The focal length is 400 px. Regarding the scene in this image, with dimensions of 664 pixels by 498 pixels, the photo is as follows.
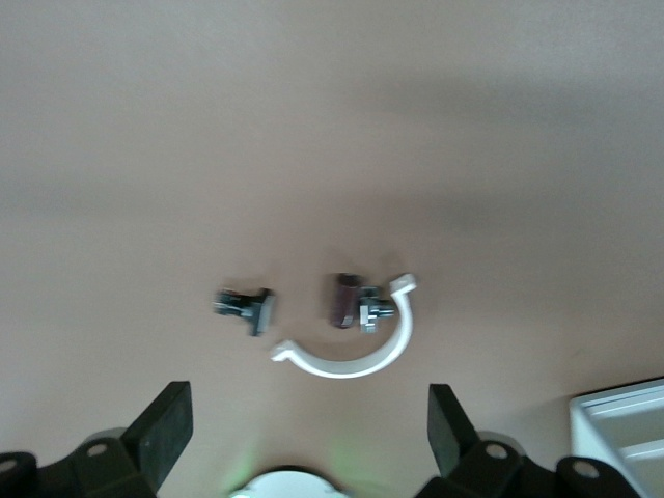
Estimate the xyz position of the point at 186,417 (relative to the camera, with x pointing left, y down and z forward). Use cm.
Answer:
(5.5, 6.0, 14.6)

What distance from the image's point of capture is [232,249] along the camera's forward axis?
45.9cm

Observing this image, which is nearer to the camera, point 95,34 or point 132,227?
point 95,34

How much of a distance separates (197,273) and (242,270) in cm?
5.3

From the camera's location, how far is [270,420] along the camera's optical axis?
58.3 cm

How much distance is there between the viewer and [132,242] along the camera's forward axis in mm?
452

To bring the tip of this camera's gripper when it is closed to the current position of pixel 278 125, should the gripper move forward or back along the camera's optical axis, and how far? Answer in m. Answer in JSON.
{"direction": "forward", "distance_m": 0.235}

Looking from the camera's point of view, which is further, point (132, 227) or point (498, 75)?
point (132, 227)

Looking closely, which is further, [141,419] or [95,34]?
[95,34]

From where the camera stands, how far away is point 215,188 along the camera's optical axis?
1.399 feet

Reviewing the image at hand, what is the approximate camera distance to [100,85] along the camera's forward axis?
37.9cm

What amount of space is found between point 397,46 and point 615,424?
1.829 feet

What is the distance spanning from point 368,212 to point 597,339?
36.1 cm

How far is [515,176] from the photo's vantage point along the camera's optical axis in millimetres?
428

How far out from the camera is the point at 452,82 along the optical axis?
1.262 feet

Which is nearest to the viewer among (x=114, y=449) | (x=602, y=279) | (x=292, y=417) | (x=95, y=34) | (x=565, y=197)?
(x=114, y=449)

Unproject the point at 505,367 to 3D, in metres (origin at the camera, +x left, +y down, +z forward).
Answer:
(-0.233, 0.157, 0.548)

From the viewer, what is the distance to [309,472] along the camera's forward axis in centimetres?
63.6

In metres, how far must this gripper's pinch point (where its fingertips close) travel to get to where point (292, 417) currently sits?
0.455

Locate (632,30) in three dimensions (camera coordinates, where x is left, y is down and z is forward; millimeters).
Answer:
(-274, -205, 368)

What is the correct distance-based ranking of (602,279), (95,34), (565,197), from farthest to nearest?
1. (602,279)
2. (565,197)
3. (95,34)

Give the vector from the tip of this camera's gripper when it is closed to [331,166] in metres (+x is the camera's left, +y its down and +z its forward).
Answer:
(-0.006, -0.153, 0.254)

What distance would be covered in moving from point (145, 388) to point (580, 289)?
1.917ft

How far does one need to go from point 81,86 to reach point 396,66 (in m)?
0.300

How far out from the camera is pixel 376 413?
58.1 cm

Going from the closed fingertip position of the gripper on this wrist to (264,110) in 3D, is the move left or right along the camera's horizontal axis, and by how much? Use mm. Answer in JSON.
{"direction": "left", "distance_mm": 59}

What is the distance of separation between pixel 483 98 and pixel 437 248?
166 millimetres
